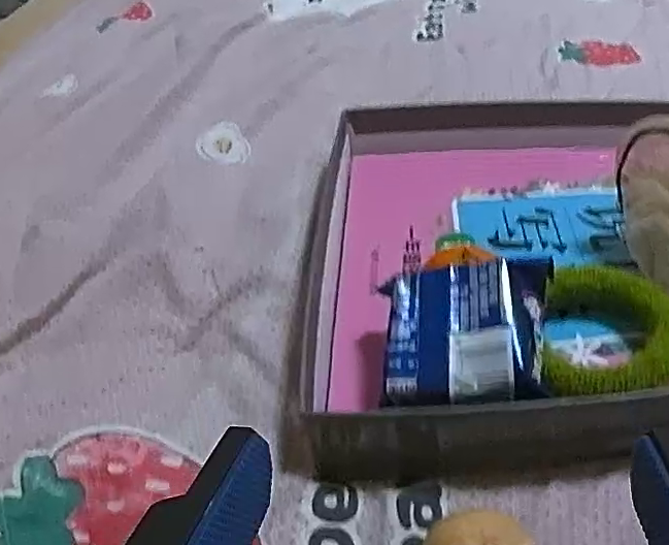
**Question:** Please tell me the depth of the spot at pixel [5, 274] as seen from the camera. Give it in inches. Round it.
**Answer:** Approximately 13 inches

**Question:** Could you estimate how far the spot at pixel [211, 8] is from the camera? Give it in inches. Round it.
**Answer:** Approximately 23 inches

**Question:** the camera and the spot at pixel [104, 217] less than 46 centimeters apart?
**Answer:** Yes

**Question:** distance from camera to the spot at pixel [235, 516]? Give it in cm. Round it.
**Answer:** Approximately 10 centimeters

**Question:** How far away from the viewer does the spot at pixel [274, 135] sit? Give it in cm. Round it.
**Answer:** Approximately 40 centimeters

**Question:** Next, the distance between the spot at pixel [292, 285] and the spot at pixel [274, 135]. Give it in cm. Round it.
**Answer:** Approximately 14 centimeters

